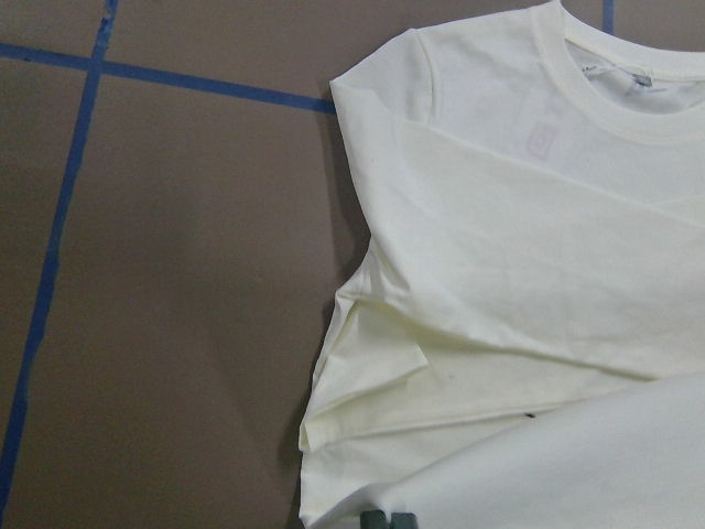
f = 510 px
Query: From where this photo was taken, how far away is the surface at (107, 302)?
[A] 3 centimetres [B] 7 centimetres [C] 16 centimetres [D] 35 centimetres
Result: D
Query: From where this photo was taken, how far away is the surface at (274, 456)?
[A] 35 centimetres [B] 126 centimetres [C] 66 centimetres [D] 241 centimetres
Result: A
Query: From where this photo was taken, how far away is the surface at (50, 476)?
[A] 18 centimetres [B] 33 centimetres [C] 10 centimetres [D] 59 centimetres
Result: B
